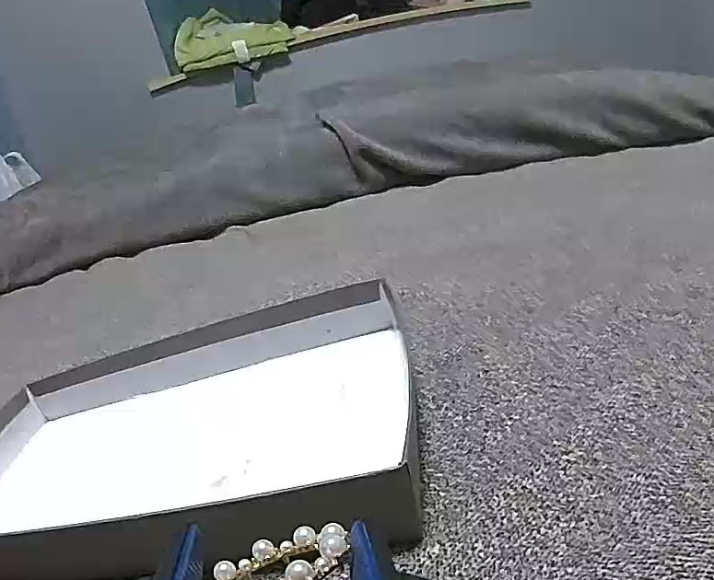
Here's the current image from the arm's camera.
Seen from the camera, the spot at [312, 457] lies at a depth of 0.26m.
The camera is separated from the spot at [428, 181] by 0.77m.
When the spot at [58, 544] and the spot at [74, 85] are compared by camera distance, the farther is the spot at [74, 85].
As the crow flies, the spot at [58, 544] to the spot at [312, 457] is 0.13m.
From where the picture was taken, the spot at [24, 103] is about 2.21m away.
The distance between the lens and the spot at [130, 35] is 2.14m.
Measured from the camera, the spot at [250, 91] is 2.25m away.
